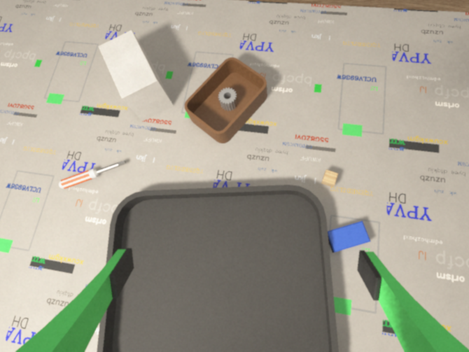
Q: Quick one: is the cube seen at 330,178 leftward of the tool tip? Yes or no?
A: no
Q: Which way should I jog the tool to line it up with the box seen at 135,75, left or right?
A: left
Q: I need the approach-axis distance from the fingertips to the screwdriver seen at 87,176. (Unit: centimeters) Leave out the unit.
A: 33.3
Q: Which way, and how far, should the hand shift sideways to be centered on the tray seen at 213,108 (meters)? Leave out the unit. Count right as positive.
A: -0.049
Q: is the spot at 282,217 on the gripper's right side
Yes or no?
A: yes
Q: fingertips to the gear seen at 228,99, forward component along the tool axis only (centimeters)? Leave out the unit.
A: 36.8
